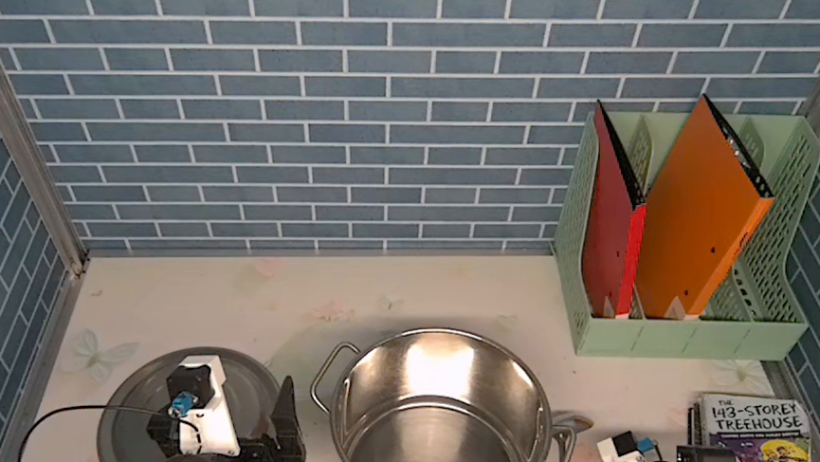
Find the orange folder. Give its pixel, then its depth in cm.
(691, 211), 103.9 cm
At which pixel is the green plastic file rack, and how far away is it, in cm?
(755, 309), 115.2 cm
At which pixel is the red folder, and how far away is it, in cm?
(618, 194), 88.8 cm
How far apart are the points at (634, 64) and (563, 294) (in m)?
0.37
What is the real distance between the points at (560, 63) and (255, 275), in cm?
59.6
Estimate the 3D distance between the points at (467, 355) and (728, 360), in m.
0.51
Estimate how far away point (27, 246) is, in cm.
112.3
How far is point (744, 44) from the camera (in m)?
0.97
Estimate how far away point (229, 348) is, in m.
1.09
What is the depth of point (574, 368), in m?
1.08
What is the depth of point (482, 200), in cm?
117.7
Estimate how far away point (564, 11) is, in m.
0.94
